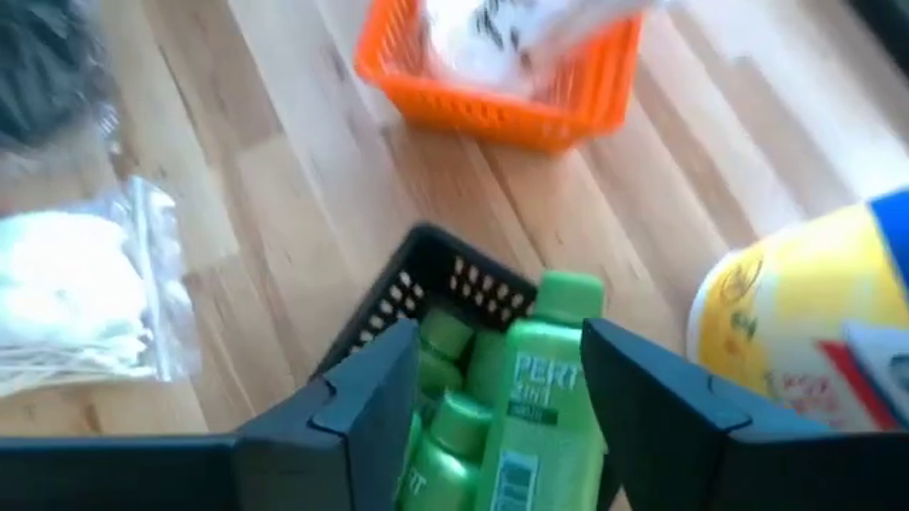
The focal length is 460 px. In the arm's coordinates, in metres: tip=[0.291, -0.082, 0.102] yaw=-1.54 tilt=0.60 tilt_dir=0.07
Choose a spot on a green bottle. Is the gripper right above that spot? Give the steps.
Green bottle: at (541, 398)
Spot straight below the gripper: (499, 342)
Gap right in the picture ≈ 0.012 m
Gap up in the picture ≈ -0.017 m
Picture right, in the arm's axes = (cos(yaw), sin(yaw)) = (cos(-1.54), sin(-1.54)) = (0.031, -1.000)
Picture up, in the arm's axes = (-sin(yaw), cos(yaw)) = (1.000, 0.031)
Move = gap right × picture right + gap up × picture up = 0.012 × (0.031, -1.000) + (-0.017) × (1.000, 0.031) = (-0.017, -0.013) m
New position = tip + move = (0.291, -0.082) + (-0.017, -0.013) = (0.274, -0.095) m
Distance to move = √((-0.017)² + (-0.013)²) = 0.021 m
Lined up (within 0.02 m)? 0.021 ≥ 0.02, so no
